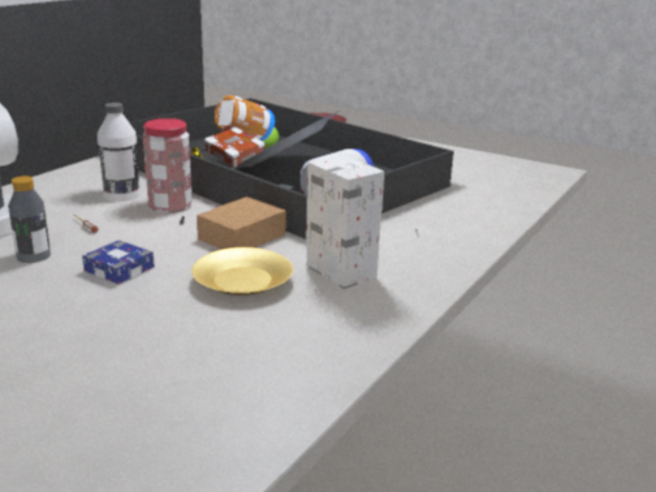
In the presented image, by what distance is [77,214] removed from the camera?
1.302m

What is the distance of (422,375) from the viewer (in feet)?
7.224

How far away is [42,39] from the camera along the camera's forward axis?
1.613m

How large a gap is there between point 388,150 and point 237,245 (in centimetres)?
52.8

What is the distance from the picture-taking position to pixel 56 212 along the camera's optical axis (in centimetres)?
130.4

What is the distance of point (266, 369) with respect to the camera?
2.876 ft

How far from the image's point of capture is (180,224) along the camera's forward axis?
127.2 centimetres

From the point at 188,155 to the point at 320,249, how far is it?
356 mm

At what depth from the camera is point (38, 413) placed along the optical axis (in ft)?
2.574

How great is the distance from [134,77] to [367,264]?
3.491 feet

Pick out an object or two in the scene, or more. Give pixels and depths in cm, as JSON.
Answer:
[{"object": "jar", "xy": [244, 117], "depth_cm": 148.4}, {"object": "plate", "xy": [242, 271], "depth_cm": 110.4}, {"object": "box", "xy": [233, 146], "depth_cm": 141.9}]

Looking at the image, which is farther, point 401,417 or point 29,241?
point 401,417

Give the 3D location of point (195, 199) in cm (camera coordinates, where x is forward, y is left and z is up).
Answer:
(138.4, 24.8, 8.7)

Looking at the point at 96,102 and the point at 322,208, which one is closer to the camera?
the point at 322,208

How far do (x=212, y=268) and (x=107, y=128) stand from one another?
0.397m

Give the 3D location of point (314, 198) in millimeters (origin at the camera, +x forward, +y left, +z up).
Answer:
(1077, 20, 69)

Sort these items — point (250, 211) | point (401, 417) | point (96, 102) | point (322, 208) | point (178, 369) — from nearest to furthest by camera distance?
point (178, 369), point (322, 208), point (250, 211), point (96, 102), point (401, 417)

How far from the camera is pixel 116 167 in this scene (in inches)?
52.56
